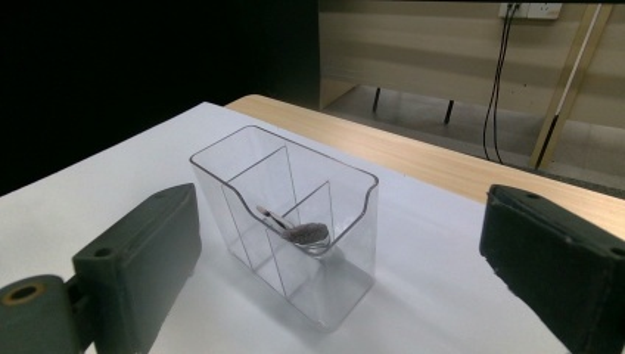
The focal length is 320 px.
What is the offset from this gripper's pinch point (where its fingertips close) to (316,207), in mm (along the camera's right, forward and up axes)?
(-6, 112, -15)

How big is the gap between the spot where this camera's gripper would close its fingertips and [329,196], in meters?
0.119

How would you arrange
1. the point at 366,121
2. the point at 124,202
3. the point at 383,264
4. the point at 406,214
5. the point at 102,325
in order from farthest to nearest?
the point at 366,121, the point at 124,202, the point at 406,214, the point at 383,264, the point at 102,325

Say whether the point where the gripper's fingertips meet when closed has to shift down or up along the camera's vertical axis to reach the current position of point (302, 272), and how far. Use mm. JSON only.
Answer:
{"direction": "down", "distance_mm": 50}

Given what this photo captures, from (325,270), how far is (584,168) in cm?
158.0

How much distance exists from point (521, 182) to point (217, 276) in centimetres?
32.8

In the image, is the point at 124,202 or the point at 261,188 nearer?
the point at 261,188

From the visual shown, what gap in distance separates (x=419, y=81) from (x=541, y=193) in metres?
1.182

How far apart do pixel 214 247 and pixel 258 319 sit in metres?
0.089

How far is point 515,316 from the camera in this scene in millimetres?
215

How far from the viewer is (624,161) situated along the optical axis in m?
1.305

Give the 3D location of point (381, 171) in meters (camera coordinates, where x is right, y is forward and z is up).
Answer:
(0.076, 0.354, 0.005)

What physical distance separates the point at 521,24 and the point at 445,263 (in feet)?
3.832

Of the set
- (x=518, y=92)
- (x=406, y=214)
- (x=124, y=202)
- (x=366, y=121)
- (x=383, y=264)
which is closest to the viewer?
(x=383, y=264)

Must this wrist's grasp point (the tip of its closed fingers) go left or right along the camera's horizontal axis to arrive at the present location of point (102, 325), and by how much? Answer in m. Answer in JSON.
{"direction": "left", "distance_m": 0.049}

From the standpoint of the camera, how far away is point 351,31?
1.465 m

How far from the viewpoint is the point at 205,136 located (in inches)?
18.38

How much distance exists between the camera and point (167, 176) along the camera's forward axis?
0.396 metres

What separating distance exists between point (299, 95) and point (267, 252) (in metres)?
1.121

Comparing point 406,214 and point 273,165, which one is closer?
point 273,165

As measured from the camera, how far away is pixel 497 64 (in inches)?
45.17

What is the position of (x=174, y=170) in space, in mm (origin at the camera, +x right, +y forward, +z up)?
(-174, 406, 7)

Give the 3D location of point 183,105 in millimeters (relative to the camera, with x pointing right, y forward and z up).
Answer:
(-352, 875, 194)

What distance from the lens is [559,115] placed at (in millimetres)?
1159

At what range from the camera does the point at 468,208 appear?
0.297 metres

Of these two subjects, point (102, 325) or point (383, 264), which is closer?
point (102, 325)

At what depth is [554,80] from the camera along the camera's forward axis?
1.102 m
